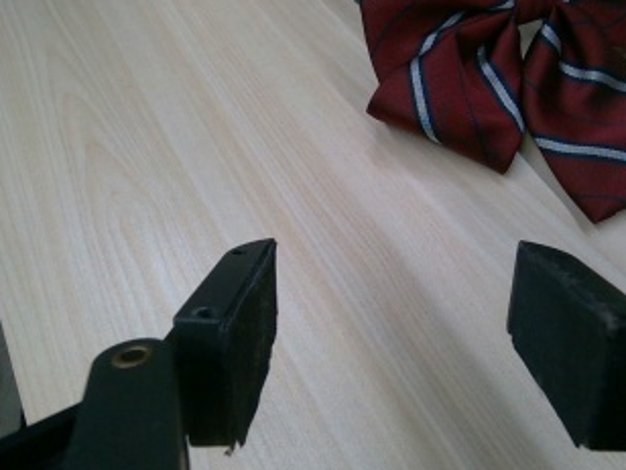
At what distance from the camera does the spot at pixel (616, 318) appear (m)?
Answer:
0.064m
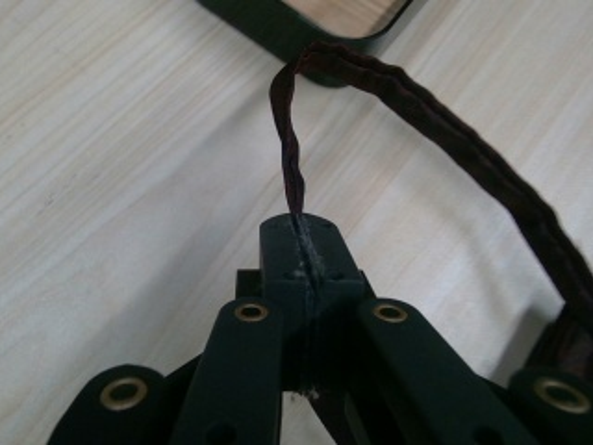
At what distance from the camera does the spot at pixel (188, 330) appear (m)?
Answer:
0.141m
